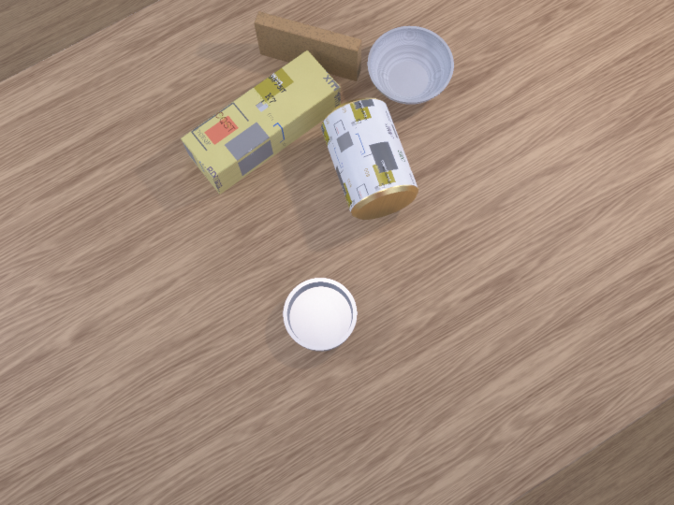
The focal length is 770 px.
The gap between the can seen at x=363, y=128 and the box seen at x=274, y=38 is 55 millimetres.
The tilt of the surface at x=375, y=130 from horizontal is 18°.
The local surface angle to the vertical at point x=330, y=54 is 0°.
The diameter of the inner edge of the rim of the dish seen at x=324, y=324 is 67 millimetres.
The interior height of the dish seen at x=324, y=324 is 16 millimetres.
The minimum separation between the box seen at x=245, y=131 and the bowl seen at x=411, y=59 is 37 millimetres.
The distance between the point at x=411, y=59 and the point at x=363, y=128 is 150 millimetres.
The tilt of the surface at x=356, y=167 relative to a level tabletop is 34°.
